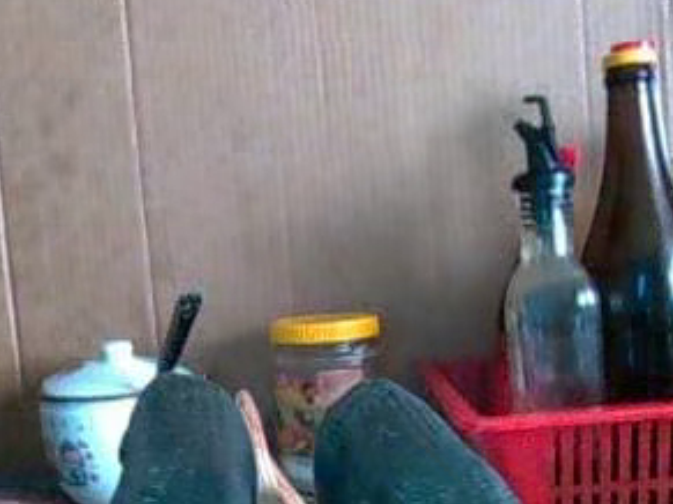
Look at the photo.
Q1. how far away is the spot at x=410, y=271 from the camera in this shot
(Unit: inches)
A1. 26.8 in

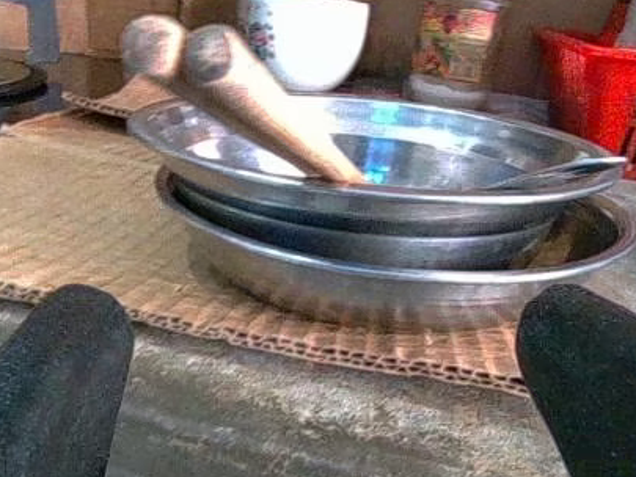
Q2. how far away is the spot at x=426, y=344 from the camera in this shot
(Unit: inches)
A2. 6.8 in

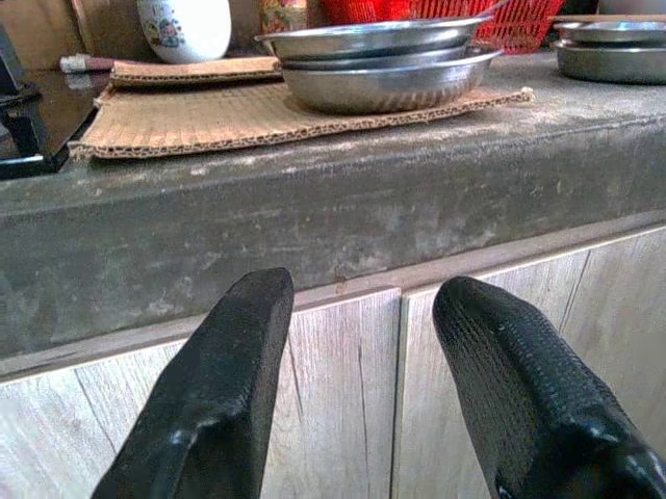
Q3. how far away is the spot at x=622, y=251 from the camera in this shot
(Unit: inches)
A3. 12.9 in

